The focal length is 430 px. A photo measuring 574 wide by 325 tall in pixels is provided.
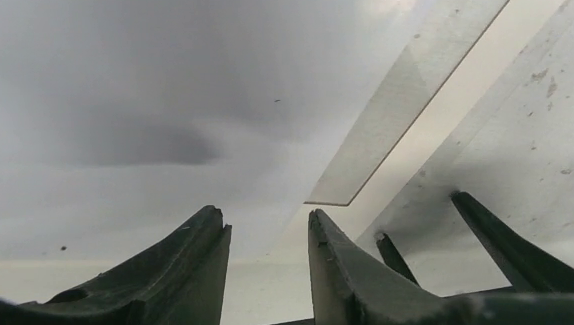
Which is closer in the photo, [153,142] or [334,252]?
[334,252]

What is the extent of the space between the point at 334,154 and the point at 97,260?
0.11m

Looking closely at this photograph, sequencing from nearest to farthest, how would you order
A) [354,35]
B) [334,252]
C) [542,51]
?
[334,252] < [354,35] < [542,51]

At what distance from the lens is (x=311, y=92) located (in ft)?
0.52

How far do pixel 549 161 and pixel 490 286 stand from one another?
188 mm

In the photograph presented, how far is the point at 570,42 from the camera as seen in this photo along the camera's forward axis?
18.6cm

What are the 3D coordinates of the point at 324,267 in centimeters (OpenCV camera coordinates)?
(0.8, 2.3, 9.6)

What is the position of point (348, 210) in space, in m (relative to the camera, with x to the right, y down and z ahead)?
(0.032, 0.025, 0.224)

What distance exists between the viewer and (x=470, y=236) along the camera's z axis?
0.30 metres

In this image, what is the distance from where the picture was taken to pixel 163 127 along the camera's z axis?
0.483 ft

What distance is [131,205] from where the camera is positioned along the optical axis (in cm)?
16.9

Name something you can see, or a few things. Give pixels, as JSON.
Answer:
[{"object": "clear shiny pane", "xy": [419, 91]}]

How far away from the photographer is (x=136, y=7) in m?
0.12

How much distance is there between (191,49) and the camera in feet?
0.43

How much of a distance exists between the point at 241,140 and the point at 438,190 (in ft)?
0.42

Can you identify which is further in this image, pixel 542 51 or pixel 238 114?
pixel 542 51

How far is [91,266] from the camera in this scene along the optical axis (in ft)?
0.62

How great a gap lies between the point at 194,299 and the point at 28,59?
0.260ft
